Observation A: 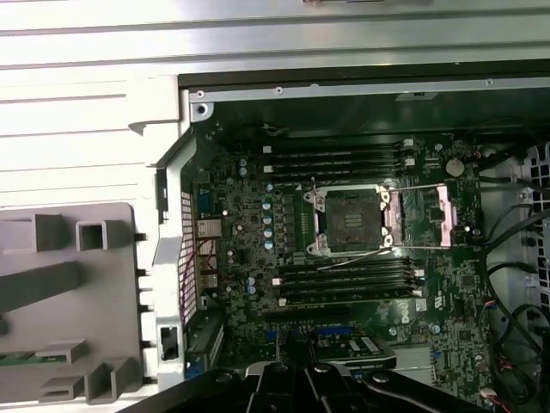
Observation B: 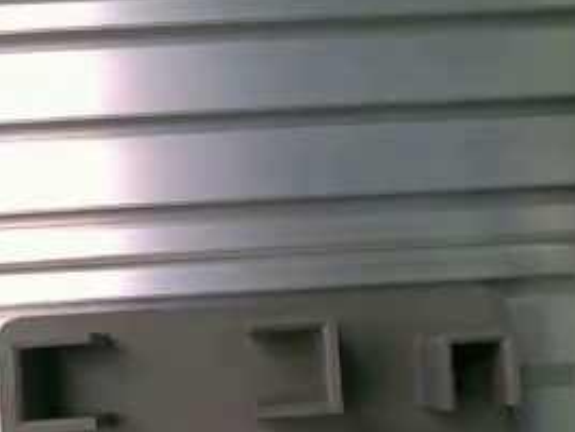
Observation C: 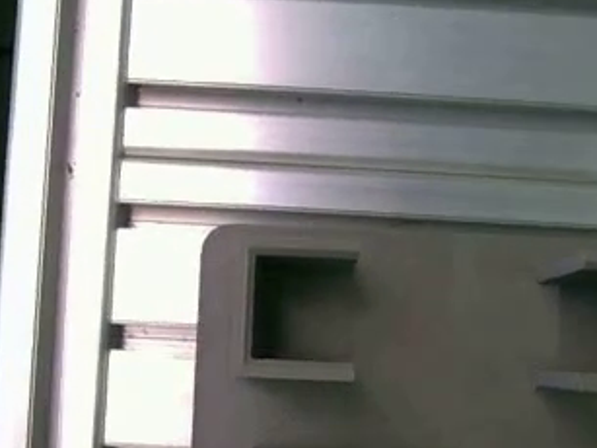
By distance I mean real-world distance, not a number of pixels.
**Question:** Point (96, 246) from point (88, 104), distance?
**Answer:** They're about 1.9 inches apart.

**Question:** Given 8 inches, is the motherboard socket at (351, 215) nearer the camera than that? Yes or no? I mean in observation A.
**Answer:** no

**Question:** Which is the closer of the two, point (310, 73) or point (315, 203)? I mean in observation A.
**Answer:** Pretty sure it's point (310, 73).

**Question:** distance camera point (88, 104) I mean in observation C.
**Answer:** Roughly 10.3 inches.

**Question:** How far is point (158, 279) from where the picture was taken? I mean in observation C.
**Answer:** 9.9 inches, roughly.

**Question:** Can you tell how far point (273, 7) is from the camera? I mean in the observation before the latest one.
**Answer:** The depth is 15.5 inches.

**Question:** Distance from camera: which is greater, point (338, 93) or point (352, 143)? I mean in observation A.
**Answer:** It's point (352, 143).

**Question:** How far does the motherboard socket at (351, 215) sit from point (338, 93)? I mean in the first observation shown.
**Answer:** I'd say 6.8 inches.

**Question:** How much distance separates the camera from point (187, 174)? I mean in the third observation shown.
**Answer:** 10.2 inches from the camera.

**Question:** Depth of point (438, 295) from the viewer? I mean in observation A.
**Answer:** 14.4 inches or so.

